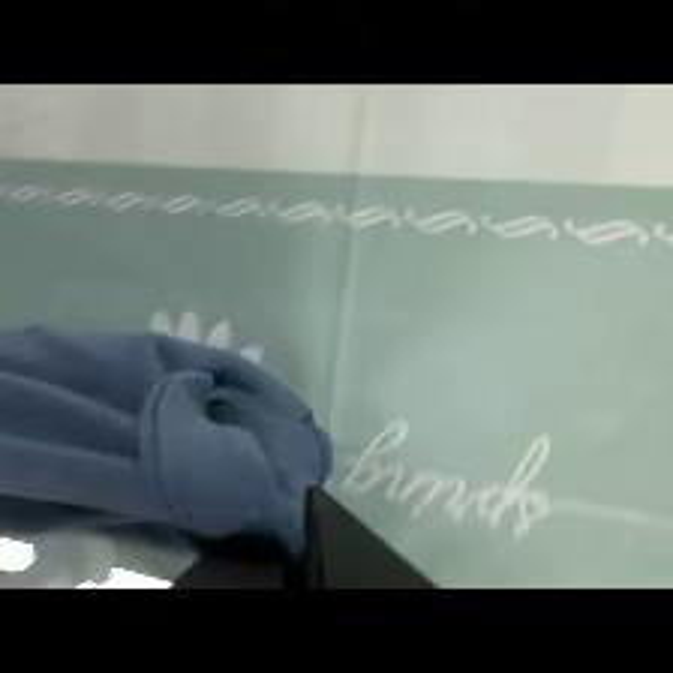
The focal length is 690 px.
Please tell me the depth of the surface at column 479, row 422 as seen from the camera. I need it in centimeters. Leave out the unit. 32.0
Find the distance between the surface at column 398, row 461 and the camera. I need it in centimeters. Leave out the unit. 33.5
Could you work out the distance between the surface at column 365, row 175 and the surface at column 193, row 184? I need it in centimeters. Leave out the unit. 9.3
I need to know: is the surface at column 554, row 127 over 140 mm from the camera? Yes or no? Yes
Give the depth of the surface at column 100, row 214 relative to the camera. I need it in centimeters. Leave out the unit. 38.8
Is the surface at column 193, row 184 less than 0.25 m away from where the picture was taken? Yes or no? No
